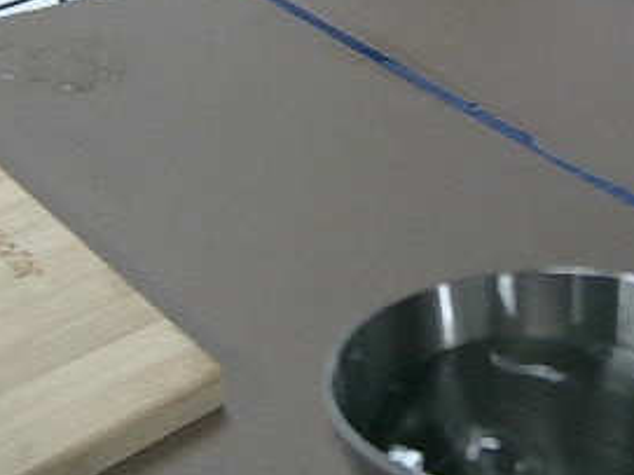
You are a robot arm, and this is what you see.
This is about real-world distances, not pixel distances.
The straight-line distance between the spot at pixel (x=347, y=134) and the spot at pixel (x=485, y=176) is 76 mm.
From the spot at pixel (x=78, y=288) to the spot at pixel (x=43, y=54) it is 223 mm.
Looking through the camera, the spot at pixel (x=78, y=288) is about 428 mm away.
From the lens, the spot at pixel (x=485, y=176) is about 539 mm away.
